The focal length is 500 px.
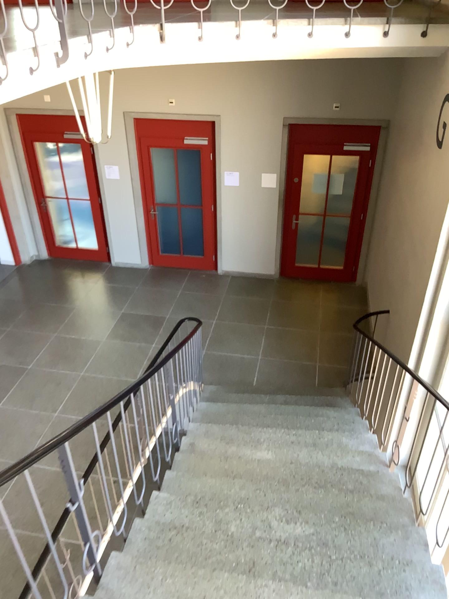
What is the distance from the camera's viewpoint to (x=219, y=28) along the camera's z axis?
3.80 meters

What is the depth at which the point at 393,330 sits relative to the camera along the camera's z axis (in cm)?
486

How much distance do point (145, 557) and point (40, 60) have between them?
260 cm

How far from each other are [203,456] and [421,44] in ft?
11.8

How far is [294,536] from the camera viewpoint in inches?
107

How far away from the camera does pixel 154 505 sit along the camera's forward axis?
3027 mm

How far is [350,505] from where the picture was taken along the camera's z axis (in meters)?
3.10

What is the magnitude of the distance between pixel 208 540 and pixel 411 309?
267 centimetres

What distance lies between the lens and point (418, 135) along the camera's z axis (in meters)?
4.66

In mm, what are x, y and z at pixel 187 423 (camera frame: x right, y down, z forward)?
(-308, 1103, 4219)

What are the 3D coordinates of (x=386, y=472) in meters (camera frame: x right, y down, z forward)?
(1.17, 1.29, 3.59)

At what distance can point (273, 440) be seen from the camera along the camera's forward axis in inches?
162

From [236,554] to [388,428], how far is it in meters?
1.98

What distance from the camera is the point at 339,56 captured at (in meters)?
4.00

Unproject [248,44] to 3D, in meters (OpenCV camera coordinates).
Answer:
(0.19, -1.93, 3.88)

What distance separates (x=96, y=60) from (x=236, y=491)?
293cm

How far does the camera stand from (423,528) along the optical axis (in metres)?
2.86

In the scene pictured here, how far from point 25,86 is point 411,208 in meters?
3.54
